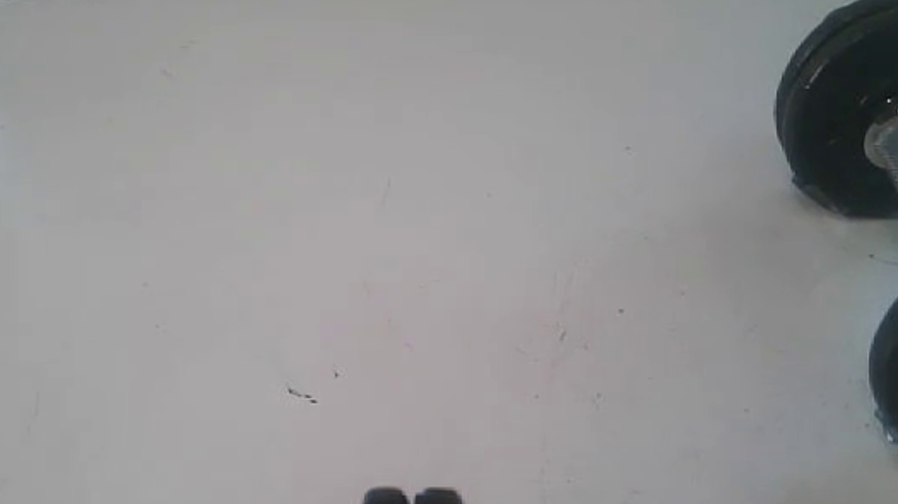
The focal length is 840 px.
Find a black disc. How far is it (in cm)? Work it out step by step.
Pixel: (878, 55)
Endpoints: (862, 0), (862, 216)
Apparent size = 216 - 0 = 216 px
Actual size: about 9.3 cm
Depth = focal length * actual size / apparent size = 840 * 9.3 / 216 = 36.2 cm
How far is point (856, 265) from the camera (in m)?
0.361
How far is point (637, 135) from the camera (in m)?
0.453
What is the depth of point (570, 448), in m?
0.288
